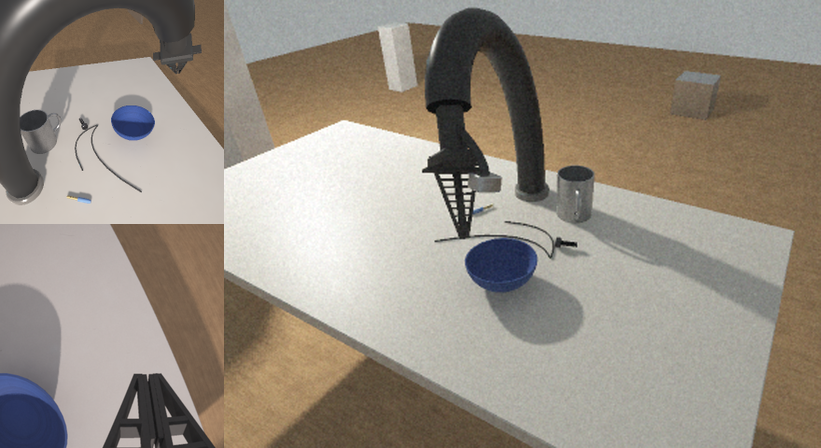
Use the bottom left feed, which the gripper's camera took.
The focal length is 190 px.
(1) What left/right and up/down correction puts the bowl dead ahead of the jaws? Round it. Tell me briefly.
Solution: I'd say 0.17 metres to the left and 0.15 metres down.
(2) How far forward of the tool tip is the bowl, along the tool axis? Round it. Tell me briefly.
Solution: Approximately 0.08 metres.
